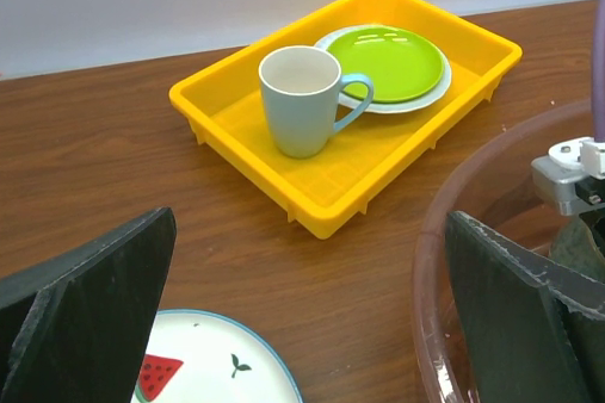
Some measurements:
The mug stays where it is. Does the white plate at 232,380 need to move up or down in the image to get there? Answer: Up
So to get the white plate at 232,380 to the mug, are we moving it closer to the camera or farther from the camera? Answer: Farther
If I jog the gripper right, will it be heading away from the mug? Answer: Yes
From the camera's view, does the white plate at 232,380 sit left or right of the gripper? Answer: Left
